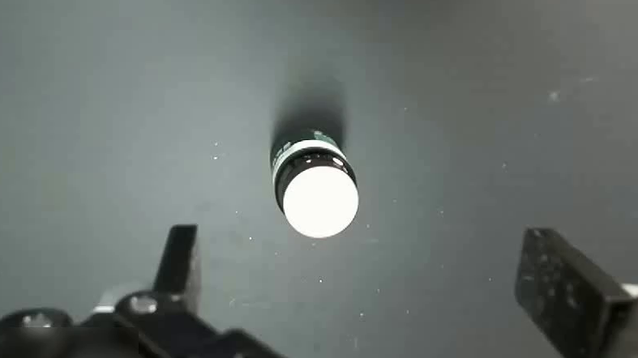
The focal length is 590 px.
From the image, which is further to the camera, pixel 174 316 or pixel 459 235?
pixel 459 235

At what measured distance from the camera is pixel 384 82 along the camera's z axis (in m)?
0.532

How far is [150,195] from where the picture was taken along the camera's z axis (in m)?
0.534

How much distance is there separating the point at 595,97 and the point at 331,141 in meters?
0.242

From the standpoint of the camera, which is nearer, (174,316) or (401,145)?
(174,316)

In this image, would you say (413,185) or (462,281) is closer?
(413,185)

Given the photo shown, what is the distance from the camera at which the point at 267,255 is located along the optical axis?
0.568m

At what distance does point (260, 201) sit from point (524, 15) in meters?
0.279

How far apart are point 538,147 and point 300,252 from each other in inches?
9.41

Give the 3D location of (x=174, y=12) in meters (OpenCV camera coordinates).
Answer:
(-0.121, -0.140, 0.488)

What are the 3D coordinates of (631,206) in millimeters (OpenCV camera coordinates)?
(293, 27, 601)

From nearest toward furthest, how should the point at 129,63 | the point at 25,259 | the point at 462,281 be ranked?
the point at 129,63 → the point at 25,259 → the point at 462,281

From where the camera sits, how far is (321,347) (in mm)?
608

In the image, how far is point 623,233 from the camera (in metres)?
0.609

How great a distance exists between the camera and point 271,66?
51.3 centimetres

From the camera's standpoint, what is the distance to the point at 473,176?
1.871ft

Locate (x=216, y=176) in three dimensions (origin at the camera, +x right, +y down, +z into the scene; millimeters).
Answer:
(-95, -3, 536)

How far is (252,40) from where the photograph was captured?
0.504m

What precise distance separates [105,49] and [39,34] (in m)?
0.056

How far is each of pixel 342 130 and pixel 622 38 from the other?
252mm

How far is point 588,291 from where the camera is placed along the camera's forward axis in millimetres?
135

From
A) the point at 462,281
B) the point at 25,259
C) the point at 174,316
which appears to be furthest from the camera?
the point at 462,281

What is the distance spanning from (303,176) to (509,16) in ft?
0.795
